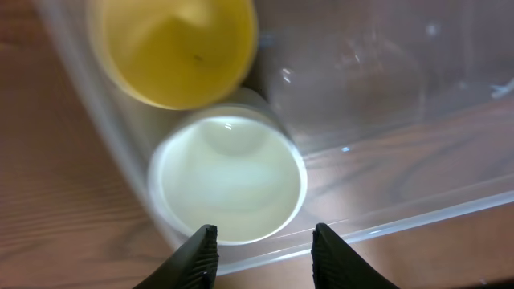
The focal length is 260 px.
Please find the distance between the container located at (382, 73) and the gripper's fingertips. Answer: 18.6 cm.
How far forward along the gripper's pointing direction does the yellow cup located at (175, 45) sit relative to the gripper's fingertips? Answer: 13.9 cm.
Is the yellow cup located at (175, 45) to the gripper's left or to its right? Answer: Left.
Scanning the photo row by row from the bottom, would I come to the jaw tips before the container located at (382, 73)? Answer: Yes.
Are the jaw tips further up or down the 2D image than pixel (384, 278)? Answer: Up.
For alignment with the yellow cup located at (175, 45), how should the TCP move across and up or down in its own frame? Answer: Left 6.3 cm, up 5.3 cm.
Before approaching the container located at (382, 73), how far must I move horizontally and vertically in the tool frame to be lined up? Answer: Right 10.4 cm, up 3.0 cm.
